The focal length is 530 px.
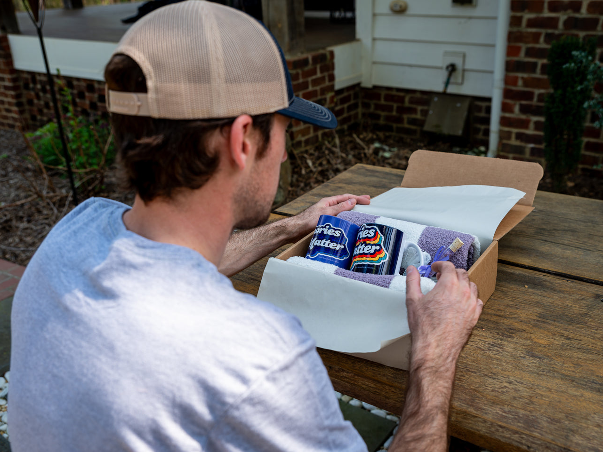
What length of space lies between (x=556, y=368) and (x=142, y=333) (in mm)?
747

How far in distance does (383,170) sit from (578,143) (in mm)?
1699

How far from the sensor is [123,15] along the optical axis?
24.8 ft

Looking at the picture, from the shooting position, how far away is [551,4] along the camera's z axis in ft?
10.3

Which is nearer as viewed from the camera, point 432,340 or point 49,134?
point 432,340

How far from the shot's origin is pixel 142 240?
2.53 feet

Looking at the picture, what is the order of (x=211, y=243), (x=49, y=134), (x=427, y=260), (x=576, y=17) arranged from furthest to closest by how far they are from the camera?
1. (x=49, y=134)
2. (x=576, y=17)
3. (x=427, y=260)
4. (x=211, y=243)

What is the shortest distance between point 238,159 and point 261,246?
2.04 feet

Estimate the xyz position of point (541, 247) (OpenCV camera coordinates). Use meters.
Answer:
(0.64, 0.06, 1.41)

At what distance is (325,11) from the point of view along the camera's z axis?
21.8ft

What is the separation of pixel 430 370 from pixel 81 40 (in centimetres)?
517

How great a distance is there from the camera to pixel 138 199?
34.3 inches

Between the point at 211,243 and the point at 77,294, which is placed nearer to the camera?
the point at 77,294

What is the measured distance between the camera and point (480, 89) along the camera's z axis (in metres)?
3.96

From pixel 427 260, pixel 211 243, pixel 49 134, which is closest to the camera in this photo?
pixel 211 243

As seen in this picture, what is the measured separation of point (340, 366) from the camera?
105cm

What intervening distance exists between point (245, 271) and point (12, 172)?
4061mm

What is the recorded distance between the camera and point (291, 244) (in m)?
1.56

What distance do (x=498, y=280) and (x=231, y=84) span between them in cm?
84

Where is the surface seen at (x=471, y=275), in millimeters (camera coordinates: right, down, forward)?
(346, 100, 1074)

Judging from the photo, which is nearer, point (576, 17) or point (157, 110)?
point (157, 110)

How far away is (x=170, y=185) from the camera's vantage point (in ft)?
2.68

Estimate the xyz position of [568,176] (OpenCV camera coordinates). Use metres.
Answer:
(1.75, -0.32, 3.44)
